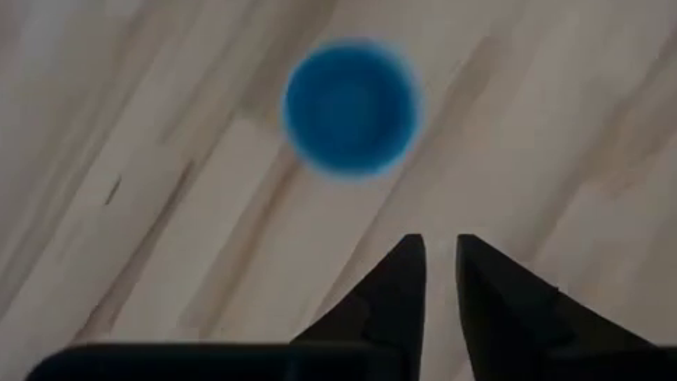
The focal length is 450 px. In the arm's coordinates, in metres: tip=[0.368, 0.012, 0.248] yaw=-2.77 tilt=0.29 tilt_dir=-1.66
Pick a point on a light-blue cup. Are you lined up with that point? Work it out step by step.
Light-blue cup: pixel (369, 79)
Where the gripper would land: (376, 176)
Gap right in the image ~ -0.008 m
Gap up in the image ~ 0.068 m
Image right, in the arm's axes = (cos(yaw), sin(yaw)) = (cos(-2.77), sin(-2.77)) = (-0.932, -0.363)
Image up, in the arm's axes = (-sin(yaw), cos(yaw)) = (0.363, -0.932)
Move = gap right * image right + gap up * image up = -0.008 * (-0.932, -0.363) + 0.068 * (0.363, -0.932) = (0.032, -0.060) m
Target = tip + move = (0.368, 0.012) + (0.032, -0.060) = (0.400, -0.048) m
Distance to move = sqrt(0.032**2 + (-0.060)**2) = 0.068 m
Lined up (within 0.02 m)? 0.068 >= 0.02, so no
